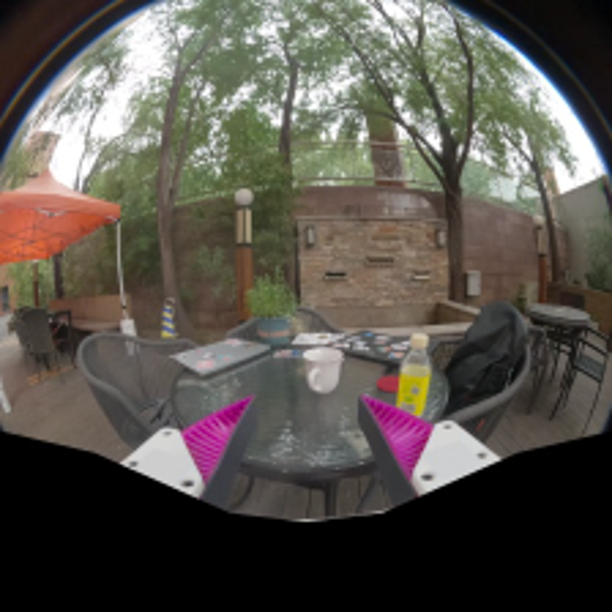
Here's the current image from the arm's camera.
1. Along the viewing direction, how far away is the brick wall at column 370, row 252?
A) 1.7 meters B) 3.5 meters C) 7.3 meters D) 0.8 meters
B
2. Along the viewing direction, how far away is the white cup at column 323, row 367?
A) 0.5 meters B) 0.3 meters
A
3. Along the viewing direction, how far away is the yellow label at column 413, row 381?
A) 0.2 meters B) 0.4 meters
B
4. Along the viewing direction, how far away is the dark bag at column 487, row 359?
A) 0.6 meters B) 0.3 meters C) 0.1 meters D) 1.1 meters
A
